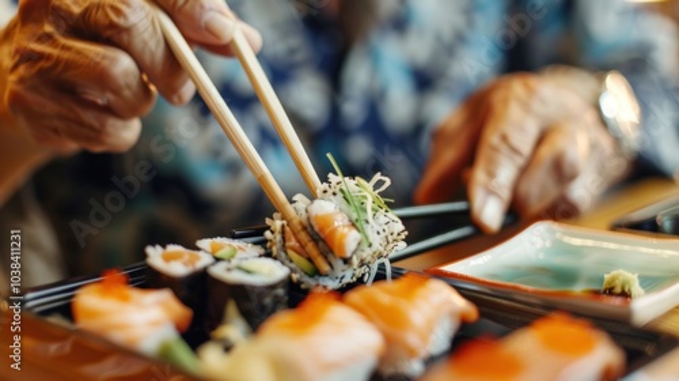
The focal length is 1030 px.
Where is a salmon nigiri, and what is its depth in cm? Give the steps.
Location: (135, 317)
Opposite edges: (76, 293), (194, 359)
Size in the image = √((194 - 76)² + (359 - 293)²) = 135 px
Actual size ≈ 4.6 cm
Distance from the camera = focal length × actual size / size in the image = 1030 × 4.6 / 135 = 35.1 cm
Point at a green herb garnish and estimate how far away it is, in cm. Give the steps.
Location: (349, 199)
Opposite edges: (329, 153), (368, 241)
Size in the image = √((368 - 329)² + (241 - 153)²) = 96 px
Actual size ≈ 3.8 cm
Distance from the camera = focal length × actual size / size in the image = 1030 × 3.8 / 96 = 40.8 cm
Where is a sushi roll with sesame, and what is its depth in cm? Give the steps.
Location: (340, 232)
Opposite edges: (277, 259), (390, 210)
Size in the image = √((390 - 277)² + (259 - 210)²) = 123 px
Actual size ≈ 4.8 cm
Distance from the camera = focal length × actual size / size in the image = 1030 × 4.8 / 123 = 40.2 cm
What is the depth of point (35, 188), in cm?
55.2
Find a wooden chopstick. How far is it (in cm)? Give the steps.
Location: (239, 136)
Opposite edges: (150, 3), (326, 272)
Size in the image = √((326 - 150)² + (272 - 3)²) = 321 px
Actual size ≈ 13.0 cm
Distance from the camera = focal length × actual size / size in the image = 1030 × 13.0 / 321 = 41.7 cm
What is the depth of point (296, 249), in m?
0.403
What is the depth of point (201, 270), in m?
0.391
